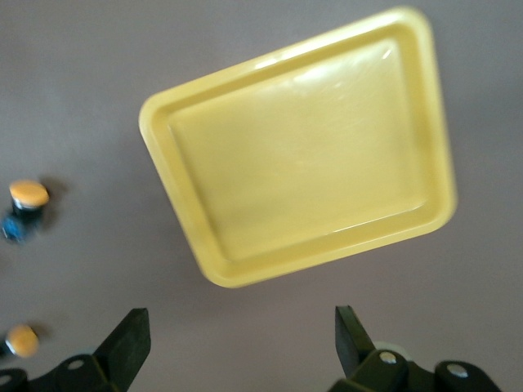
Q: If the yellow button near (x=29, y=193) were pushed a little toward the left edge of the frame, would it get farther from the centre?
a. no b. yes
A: b
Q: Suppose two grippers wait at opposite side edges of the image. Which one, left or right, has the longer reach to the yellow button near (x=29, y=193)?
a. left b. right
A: b
